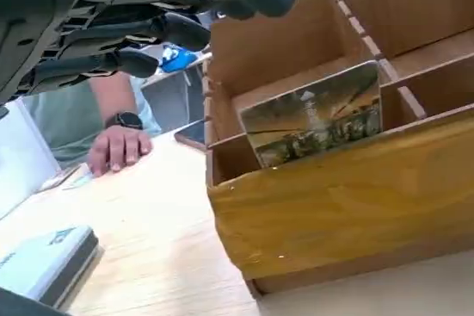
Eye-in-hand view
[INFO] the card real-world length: 5 centimetres
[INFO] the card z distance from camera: 15 centimetres
